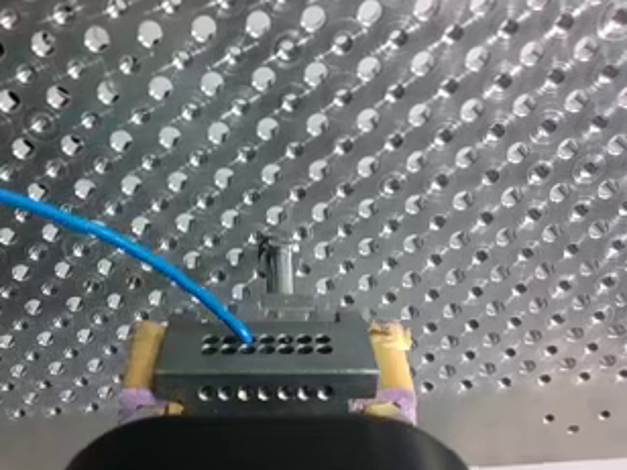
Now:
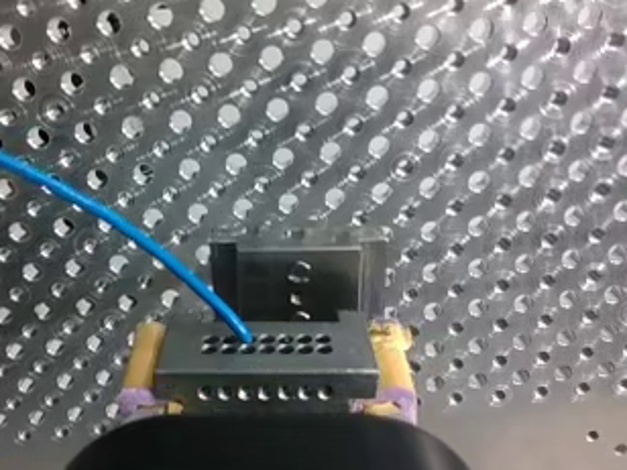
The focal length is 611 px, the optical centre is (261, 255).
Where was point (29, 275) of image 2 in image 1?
[18, 275]
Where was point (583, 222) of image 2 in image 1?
[555, 237]
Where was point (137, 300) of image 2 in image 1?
[125, 298]
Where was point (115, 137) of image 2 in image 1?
[102, 150]
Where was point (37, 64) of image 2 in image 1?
[21, 76]
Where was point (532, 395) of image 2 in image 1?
[495, 383]
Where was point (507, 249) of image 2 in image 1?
[482, 259]
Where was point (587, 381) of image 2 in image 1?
[546, 372]
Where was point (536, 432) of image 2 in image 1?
[496, 414]
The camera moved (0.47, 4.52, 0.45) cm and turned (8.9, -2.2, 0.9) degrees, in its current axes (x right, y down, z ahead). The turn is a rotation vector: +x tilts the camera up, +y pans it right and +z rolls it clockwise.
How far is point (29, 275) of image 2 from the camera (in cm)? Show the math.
Match in image 1: (18, 275)
Lens distortion: small
With the camera's turn undone = (18, 275) rotated by (-8.9, 2.2, -0.9) degrees = (42, 374)
Parallax in y = 374 − 275 = 99 px
Pixels from centre = 374 − 255 = 119 px
Depth = (focal length × move down − pixels from centre × move ahead) / parallax = (611 × 4.52 − 119 × 0.45) / 99 = (2761.72 − 53.55) / 99 = 2708.17 / 99 = 27.4 cm
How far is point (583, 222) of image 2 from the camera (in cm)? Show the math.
Match in image 1: (555, 237)
Lens distortion: small
With the camera's turn undone = (555, 237) rotated by (-8.9, 2.2, -0.9) degrees = (587, 328)
Parallax in y = 328 − 222 = 106 px
Pixels from centre = 328 − 255 = 73 px
Depth = (focal length × move down − pixels from centre × move ahead) / parallax = (611 × 4.52 − 73 × 0.45) / 106 = (2761.72 − 32.85) / 106 = 2728.87 / 106 = 25.7 cm
